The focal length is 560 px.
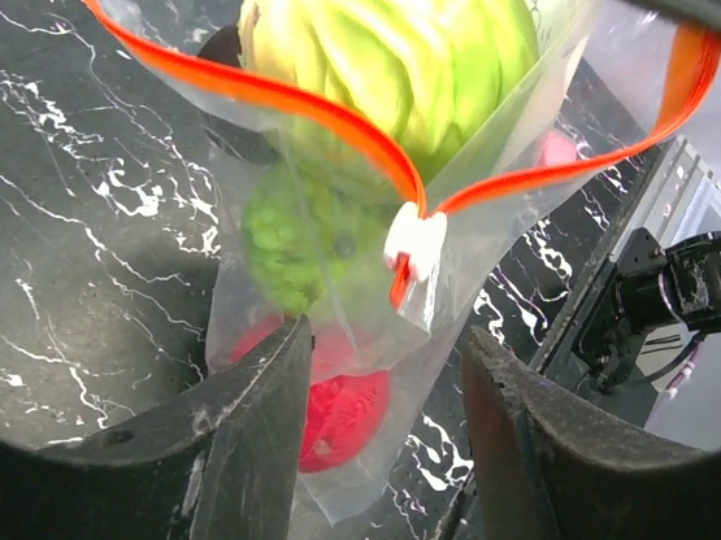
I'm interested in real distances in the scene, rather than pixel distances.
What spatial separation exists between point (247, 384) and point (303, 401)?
0.131ft

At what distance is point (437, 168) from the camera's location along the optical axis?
0.146m

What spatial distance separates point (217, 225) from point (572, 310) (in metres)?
0.347

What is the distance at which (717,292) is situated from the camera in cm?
46.1

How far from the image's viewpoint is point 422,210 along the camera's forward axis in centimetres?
12.8

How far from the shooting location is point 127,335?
1.193 feet

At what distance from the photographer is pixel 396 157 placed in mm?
130

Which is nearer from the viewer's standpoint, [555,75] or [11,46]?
[555,75]

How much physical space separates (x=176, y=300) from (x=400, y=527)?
22.8 centimetres

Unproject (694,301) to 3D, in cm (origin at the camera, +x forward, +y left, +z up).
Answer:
(47.6, -29.5, -2.8)

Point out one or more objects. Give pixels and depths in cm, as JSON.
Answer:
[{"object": "orange zipper strip", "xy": [307, 100], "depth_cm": 12.9}, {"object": "cabbage", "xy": [390, 30], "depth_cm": 13.7}]

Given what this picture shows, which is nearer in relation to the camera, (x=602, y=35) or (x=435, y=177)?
(x=435, y=177)

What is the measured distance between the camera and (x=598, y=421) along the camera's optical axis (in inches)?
3.27

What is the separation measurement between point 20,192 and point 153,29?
162mm

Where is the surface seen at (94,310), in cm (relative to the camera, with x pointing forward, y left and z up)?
(35.9, 16.6, -2.6)

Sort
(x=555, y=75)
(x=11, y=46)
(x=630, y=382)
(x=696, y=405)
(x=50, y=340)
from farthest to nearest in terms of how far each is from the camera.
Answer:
(x=696, y=405) > (x=630, y=382) > (x=11, y=46) > (x=50, y=340) > (x=555, y=75)

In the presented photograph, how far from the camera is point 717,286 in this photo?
0.462 m

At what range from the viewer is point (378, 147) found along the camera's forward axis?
13.1 centimetres
